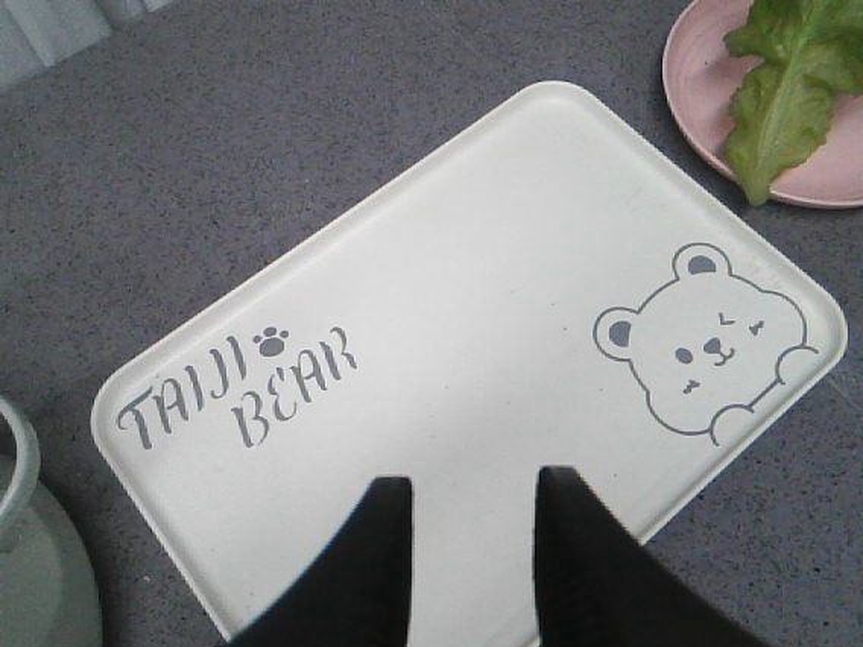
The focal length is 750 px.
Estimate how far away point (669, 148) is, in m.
0.514
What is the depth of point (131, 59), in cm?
56.4
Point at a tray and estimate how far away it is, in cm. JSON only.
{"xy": [514, 312], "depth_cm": 46.2}
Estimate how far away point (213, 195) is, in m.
0.510
